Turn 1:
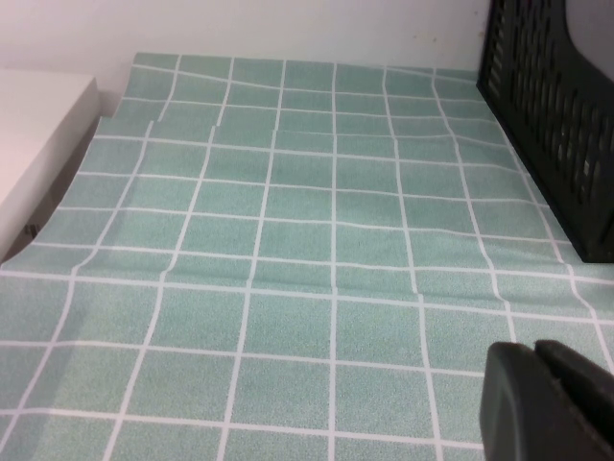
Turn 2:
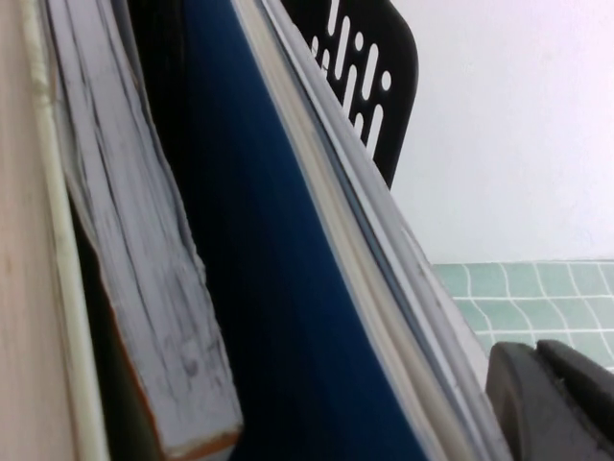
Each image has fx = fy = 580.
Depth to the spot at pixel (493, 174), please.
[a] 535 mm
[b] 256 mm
a
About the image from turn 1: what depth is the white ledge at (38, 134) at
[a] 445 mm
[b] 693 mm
a
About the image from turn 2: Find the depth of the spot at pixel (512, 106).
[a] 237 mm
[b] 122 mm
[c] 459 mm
c
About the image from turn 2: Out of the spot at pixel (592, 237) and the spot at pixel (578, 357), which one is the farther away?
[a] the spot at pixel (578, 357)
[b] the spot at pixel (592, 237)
b
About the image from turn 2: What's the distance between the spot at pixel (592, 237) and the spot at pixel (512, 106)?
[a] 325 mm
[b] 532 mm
a
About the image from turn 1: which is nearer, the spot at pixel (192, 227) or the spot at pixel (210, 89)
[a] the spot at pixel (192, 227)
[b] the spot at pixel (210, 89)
a
